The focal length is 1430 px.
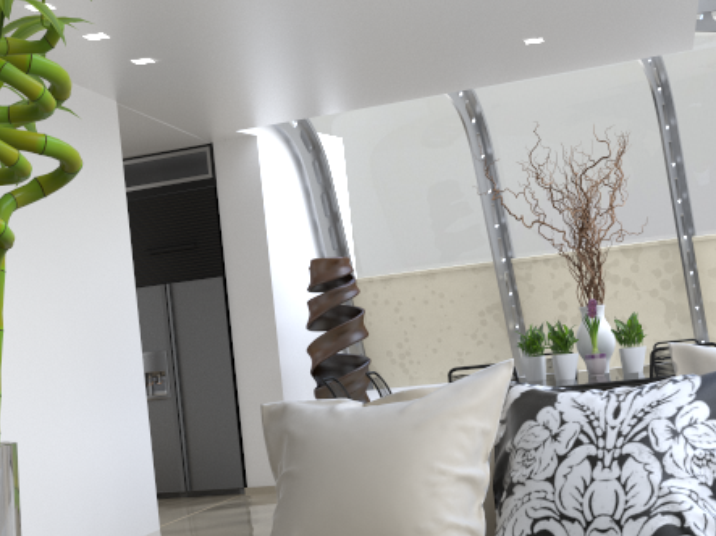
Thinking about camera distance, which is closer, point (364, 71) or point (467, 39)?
point (467, 39)

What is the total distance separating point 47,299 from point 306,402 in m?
5.50

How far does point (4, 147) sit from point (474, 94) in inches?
412

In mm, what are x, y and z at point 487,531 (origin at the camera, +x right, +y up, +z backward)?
(270, -552, -2958)

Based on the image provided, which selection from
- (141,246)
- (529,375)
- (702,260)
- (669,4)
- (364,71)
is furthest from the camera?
(141,246)

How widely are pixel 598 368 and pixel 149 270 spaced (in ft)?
15.9

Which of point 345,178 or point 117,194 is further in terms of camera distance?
point 345,178

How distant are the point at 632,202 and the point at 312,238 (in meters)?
2.76

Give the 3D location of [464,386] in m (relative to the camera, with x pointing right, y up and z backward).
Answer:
(0.22, -0.24, -2.88)

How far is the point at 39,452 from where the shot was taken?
8.00 m

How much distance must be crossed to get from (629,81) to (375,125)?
2.21m

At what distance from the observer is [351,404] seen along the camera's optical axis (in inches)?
120

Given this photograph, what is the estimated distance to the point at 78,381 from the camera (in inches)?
340

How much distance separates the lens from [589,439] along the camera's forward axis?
271 centimetres

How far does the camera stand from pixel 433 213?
12.3 m

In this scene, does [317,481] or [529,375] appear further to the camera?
[529,375]

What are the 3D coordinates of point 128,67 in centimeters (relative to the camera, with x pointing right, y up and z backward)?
(-138, 121, -883)

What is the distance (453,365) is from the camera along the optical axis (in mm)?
12505

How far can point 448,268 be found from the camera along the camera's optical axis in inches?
482

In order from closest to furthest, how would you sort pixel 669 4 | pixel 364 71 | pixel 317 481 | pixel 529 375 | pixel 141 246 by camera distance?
pixel 317 481
pixel 669 4
pixel 529 375
pixel 364 71
pixel 141 246

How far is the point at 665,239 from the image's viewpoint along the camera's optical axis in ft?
37.5

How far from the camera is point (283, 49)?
8720 millimetres

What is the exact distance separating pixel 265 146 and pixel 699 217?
3.56 meters
